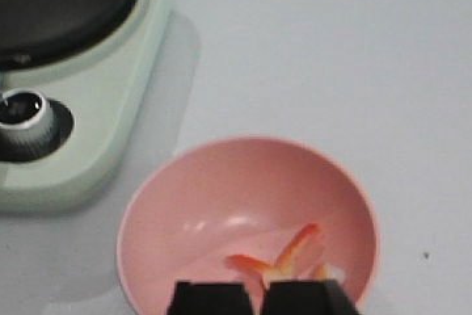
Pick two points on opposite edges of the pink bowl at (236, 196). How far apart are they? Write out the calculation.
Actual size ≈ 13.3 cm
Edges: (117, 245), (370, 208)
Size in the image = √((370 - 117)² + (245 - 208)²) = 256 px
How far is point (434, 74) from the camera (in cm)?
48.0
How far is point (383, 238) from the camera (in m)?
0.396
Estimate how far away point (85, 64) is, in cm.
41.3
